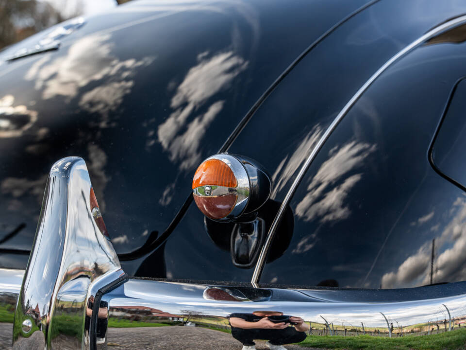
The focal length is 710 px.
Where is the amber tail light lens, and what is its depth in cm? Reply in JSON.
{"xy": [221, 187], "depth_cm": 77.2}
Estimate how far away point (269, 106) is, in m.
0.88
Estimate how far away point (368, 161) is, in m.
0.80
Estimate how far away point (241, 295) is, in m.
0.73
